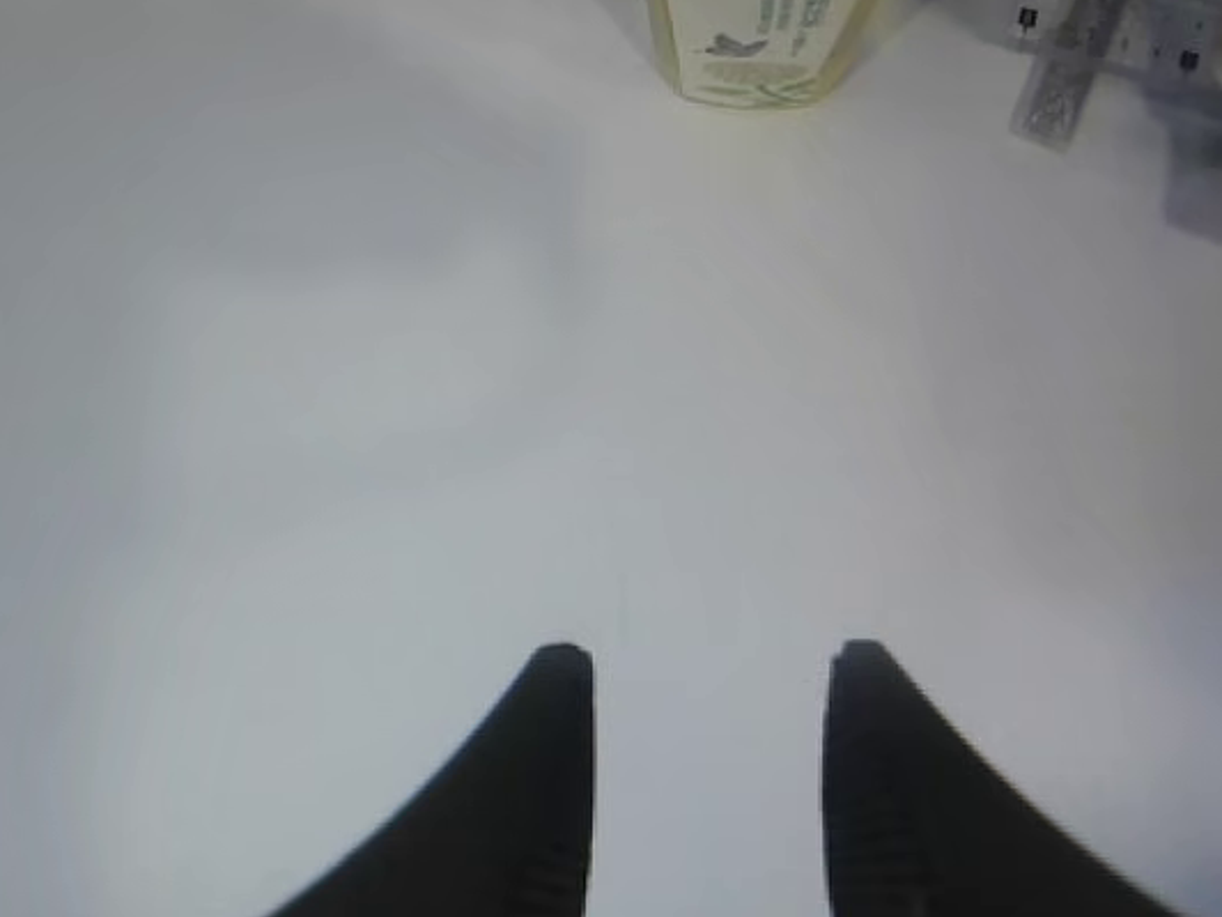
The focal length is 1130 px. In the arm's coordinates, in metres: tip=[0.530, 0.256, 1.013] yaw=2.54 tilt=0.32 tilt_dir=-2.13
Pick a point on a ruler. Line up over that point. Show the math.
Ruler: at (1089, 24)
Going straight down, the gripper lands at: (708, 488)
Error right in the picture ≈ 0.117 m
Error up in the picture ≈ 0.146 m
Picture right, in the arm's axes = (cos(yaw), sin(yaw)) = (cos(2.54), sin(2.54)) = (-0.824, 0.566)
Picture up, in the arm's axes = (-sin(yaw), cos(yaw)) = (-0.566, -0.824)
Move = error right * picture right + error up * picture up = 0.117 * (-0.824, 0.566) + 0.146 * (-0.566, -0.824) = (-0.179, -0.054) m
New position = tip + move = (0.530, 0.256) + (-0.179, -0.054) = (0.351, 0.202) m
Length of the move = sqrt((-0.179)^2 + (-0.054)^2) = 0.187 m
Lined up before the move (within 0.02 m)? 0.187 >= 0.02, so no
